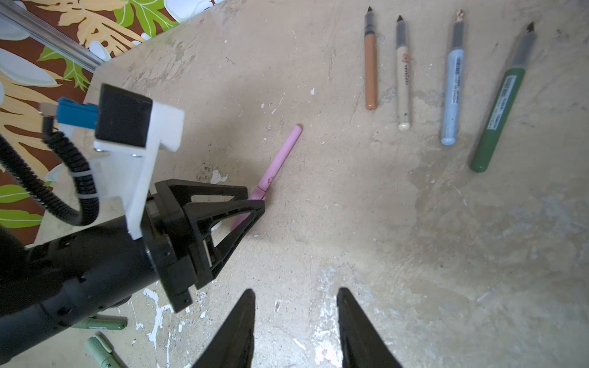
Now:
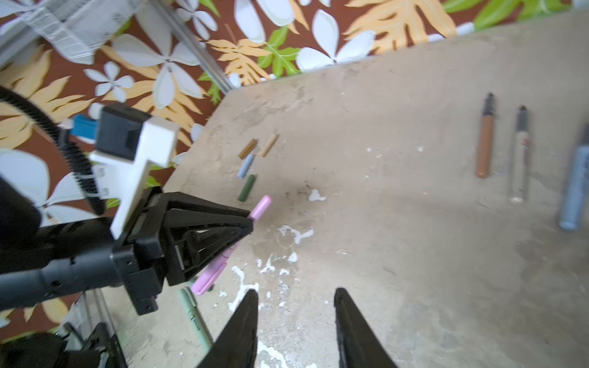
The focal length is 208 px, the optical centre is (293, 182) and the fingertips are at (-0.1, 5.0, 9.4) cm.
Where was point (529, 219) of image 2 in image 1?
[417, 143]
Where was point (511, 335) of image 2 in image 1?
[414, 270]
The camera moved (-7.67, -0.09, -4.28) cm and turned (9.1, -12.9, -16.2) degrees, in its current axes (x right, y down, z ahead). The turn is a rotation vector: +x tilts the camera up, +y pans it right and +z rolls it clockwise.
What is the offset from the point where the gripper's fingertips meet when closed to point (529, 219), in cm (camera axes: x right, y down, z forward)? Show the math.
In image 1: (417, 143)
Lens distortion: small
Without the rotation = (417, 143) rotated by (-9.1, 12.9, 16.2) degrees = (493, 222)
Shift in x = 493 - 529 = -36 px
Pixels from centre = 493 - 293 = 200 px
Depth = (focal length * move right - pixels from centre * move ahead) / shift = (208 * (-7.67) - 200 * (-4.28)) / (-36) = (-1595.36 - (-856)) / (-36) = -739.36 / (-36) = 20.5 cm
Right of the camera: about 23.3 cm
Down from the camera: about 3.4 cm
From the fingertips = (right, down, depth) - fingertips = (23.3, 3.4, 20.5) - (-0.1, 5.0, 9.4) = (23.4, -1.6, 11.1) cm
Between the fingers? no
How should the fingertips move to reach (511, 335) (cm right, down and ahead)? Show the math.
In image 1: (414, 270)
Lens distortion: small
Without the rotation = (414, 270) rotated by (-9.1, 12.9, 16.2) degrees = (460, 381)
Shift in x = 460 - 511 = -51 px
Pixels from centre = 460 - 293 = 167 px
Depth = (focal length * move right - pixels from centre * move ahead) / shift = (208 * (-7.67) - 167 * (-4.28)) / (-51) = (-1595.36 - (-714.76)) / (-51) = -880.6 / (-51) = 17.3 cm
Right of the camera: about 18.3 cm
Down from the camera: about 12.0 cm
From the fingertips = (right, down, depth) - fingertips = (18.3, 12.0, 17.3) - (-0.1, 5.0, 9.4) = (18.4, 7.0, 7.9) cm
Between the fingers? no
